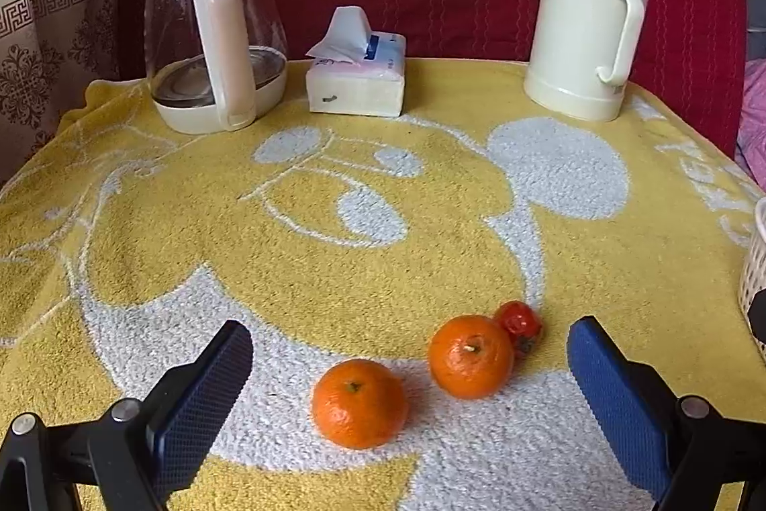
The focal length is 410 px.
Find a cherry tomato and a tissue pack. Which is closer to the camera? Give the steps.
Cherry tomato: at (515, 316), depth ≈ 19.4 cm
Tissue pack: at (355, 74), depth ≈ 36.9 cm
Compare the depths: 19.4 < 36.9
Closer to the camera: cherry tomato
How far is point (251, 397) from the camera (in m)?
0.173
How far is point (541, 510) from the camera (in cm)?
13.5
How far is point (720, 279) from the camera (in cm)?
24.2
